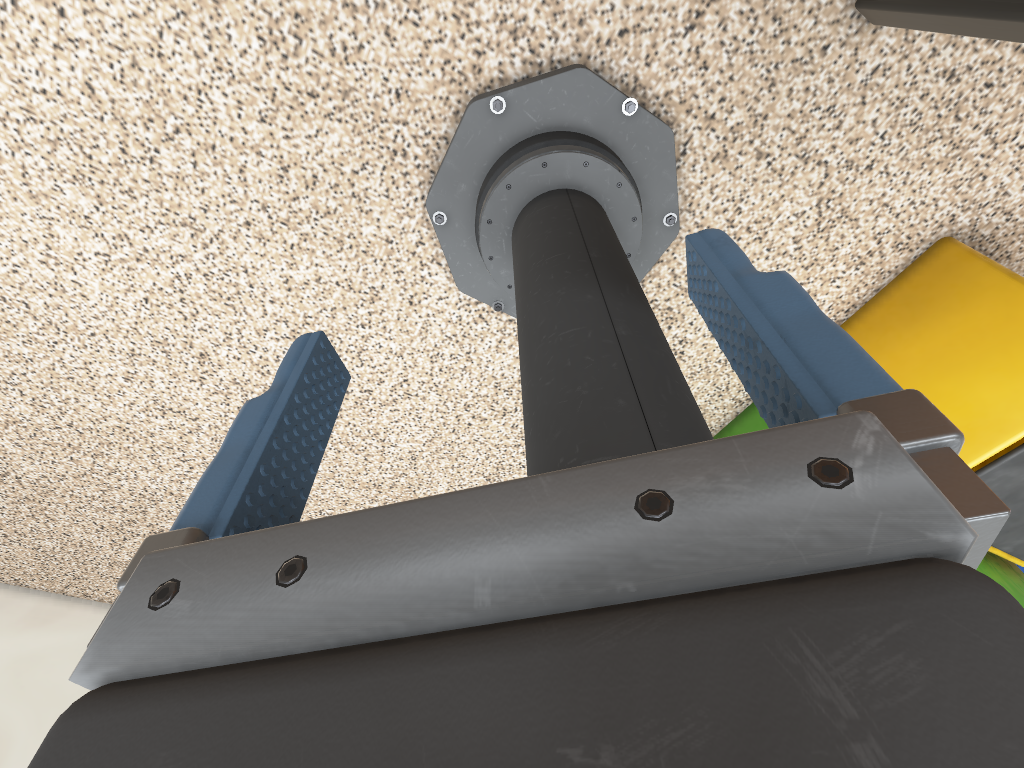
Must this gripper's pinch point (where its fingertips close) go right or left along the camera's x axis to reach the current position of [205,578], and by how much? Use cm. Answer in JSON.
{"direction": "left", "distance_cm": 4.2}

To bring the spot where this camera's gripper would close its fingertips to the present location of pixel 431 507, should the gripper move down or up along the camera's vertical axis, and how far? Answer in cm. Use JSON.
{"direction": "down", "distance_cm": 4.0}

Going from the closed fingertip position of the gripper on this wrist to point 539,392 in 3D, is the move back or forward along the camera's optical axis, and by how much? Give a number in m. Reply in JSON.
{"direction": "forward", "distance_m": 0.312}

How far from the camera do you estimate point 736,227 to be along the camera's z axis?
0.992m

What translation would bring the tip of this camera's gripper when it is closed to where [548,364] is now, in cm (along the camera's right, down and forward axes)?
(3.8, 0.3, 32.4)

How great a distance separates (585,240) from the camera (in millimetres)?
639

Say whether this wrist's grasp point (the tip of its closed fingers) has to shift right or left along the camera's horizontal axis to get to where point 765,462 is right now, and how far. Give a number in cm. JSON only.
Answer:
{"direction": "right", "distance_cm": 3.5}

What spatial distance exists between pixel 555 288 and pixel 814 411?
1.625 ft

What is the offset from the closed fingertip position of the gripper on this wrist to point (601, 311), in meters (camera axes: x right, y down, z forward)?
(0.094, -0.051, 0.350)

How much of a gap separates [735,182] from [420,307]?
67.5cm

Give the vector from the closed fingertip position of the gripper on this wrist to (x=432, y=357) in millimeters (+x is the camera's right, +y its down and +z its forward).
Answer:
(-185, -41, 1021)

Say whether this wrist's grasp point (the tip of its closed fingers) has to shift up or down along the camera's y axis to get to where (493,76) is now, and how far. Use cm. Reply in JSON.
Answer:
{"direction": "up", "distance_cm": 48.4}

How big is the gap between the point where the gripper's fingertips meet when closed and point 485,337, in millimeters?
994

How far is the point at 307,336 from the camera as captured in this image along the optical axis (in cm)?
15.2

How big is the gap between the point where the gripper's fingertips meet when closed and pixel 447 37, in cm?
82.4

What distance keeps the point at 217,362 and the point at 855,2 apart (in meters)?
1.394

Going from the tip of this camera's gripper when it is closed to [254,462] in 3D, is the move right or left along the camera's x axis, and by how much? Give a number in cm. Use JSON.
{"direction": "left", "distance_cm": 5.6}

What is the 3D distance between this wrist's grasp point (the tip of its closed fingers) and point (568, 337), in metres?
0.338

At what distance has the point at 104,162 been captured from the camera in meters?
0.883

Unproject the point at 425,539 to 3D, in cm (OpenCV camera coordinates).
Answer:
(-1.2, 2.1, 6.7)
